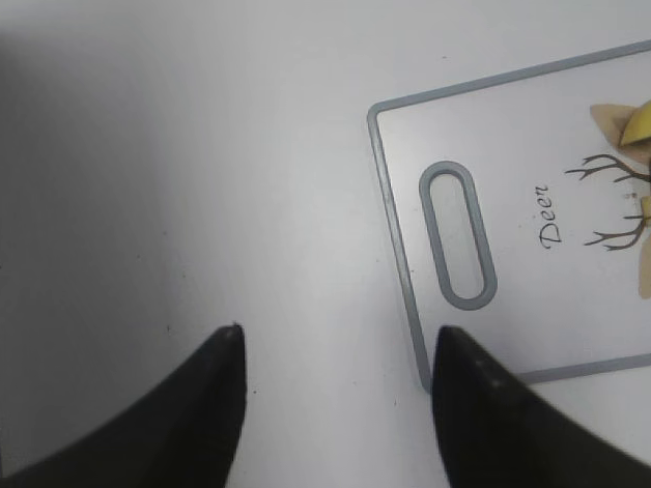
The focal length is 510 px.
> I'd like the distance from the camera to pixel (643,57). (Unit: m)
Roughly 0.359 metres.
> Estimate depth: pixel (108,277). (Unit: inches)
Roughly 16.6 inches.
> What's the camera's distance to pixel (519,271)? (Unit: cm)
Roughly 36.4 centimetres.
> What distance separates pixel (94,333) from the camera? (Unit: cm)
Roughly 41.9 centimetres.
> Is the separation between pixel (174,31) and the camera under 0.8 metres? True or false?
True.
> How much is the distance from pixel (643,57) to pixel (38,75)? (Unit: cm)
Roughly 48.3 centimetres.
